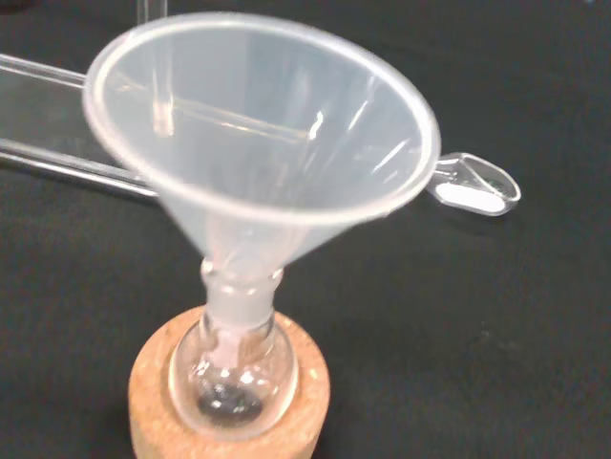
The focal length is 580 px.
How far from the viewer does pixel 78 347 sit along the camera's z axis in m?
0.27

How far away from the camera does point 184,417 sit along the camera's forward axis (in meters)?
0.20

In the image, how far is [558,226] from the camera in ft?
1.30

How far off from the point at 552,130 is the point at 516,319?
0.24 meters

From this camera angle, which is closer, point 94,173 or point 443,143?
point 94,173

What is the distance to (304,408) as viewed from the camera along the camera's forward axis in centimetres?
21.2

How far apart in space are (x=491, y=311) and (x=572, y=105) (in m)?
0.30

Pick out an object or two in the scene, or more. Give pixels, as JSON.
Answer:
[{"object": "small round glass flask", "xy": [229, 382]}]

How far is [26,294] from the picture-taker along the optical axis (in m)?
0.28

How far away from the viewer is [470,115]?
1.615 ft

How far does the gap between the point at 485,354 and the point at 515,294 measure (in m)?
0.05

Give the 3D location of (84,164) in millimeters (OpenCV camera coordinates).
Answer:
(-135, -40, 355)

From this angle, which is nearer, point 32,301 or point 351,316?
point 32,301

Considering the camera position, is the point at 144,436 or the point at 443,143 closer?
the point at 144,436

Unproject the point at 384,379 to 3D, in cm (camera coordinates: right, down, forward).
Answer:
(3.7, 7.2, 28.1)

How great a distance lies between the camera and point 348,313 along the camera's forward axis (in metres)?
0.31

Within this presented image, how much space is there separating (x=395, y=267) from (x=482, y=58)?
33.2cm

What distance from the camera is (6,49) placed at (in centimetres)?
43.7
